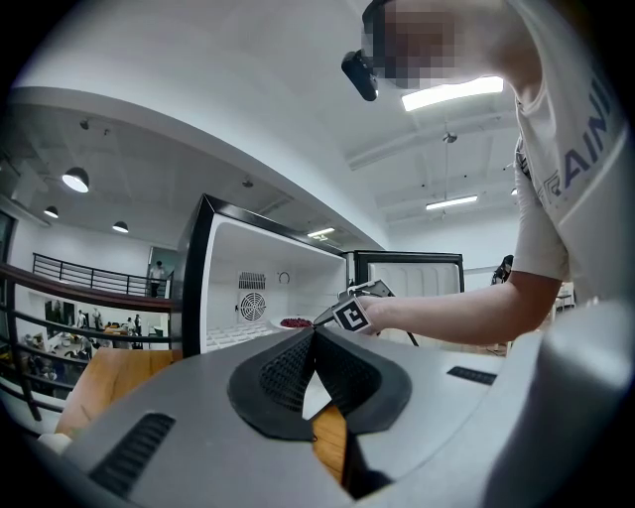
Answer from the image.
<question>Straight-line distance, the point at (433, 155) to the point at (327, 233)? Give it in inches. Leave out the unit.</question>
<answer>139.5</answer>
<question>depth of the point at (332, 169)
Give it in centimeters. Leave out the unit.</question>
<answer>223.9</answer>
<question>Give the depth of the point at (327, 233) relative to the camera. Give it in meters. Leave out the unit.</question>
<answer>4.891</answer>
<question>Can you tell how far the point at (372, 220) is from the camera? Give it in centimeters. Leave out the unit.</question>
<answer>341.9</answer>
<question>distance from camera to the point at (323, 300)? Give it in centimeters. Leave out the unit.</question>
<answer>46.7</answer>
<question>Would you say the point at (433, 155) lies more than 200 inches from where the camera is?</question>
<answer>no</answer>
